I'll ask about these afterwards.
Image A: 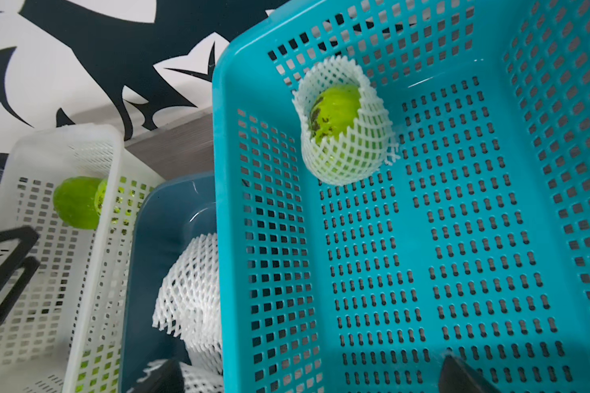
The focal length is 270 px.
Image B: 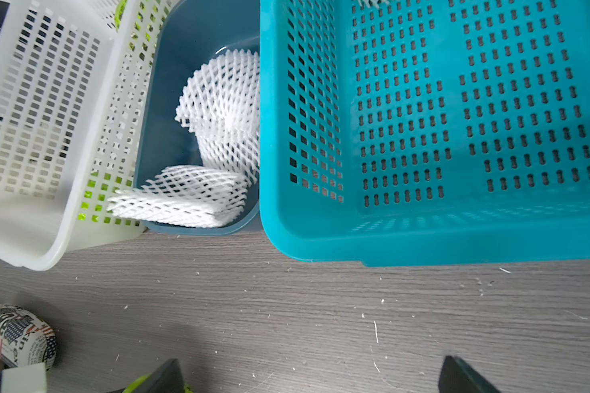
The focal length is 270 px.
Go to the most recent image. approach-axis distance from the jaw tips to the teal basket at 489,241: 41 millimetres
